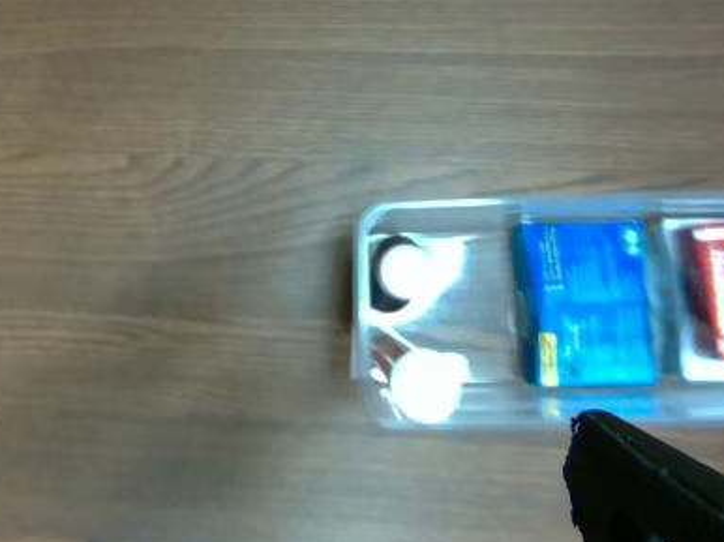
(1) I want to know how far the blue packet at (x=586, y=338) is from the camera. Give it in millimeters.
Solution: 408 mm.
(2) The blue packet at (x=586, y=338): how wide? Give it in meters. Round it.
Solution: 0.08 m.
